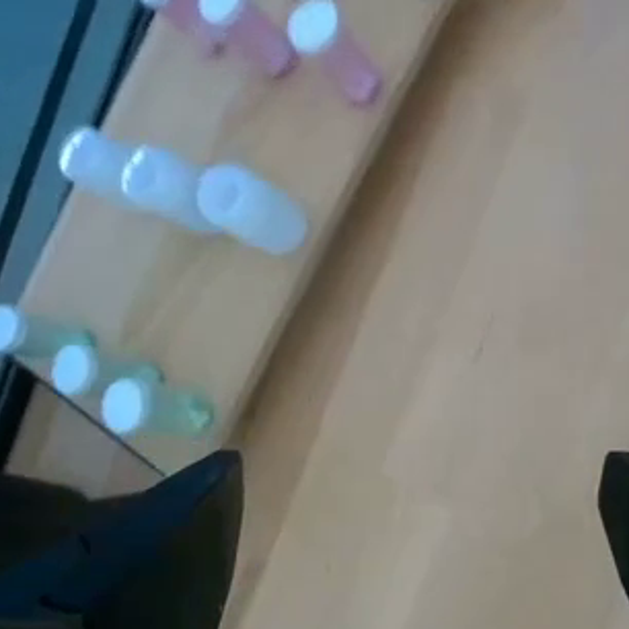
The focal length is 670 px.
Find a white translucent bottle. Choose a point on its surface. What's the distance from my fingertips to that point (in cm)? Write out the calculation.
Where the fingertips would meet: pixel (421, 492), depth ≈ 11.0 cm
White translucent bottle: pixel (245, 206), depth ≈ 32.6 cm
Forward = object depth - fingertip depth = 32.6 - 11.0 = 21.6 cm
Right of the fingertips ≈ -6.6 cm
Down from the fingertips ≈ -10.2 cm
Straight-line distance = sqrt(forward^2 + right^2 + down^2) = sqrt(21.6^2 + (-6.6)^2 + (-10.2)^2) = 24.8 cm
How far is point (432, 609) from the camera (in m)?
0.365
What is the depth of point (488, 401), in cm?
36.8
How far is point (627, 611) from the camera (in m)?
0.326
